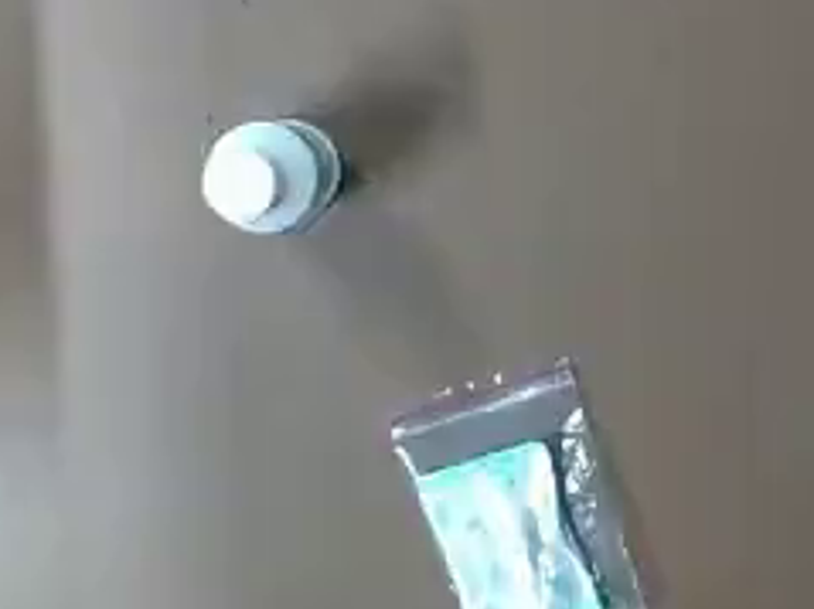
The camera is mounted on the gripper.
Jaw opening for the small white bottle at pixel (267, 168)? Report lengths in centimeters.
5
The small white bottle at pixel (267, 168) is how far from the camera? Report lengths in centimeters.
52
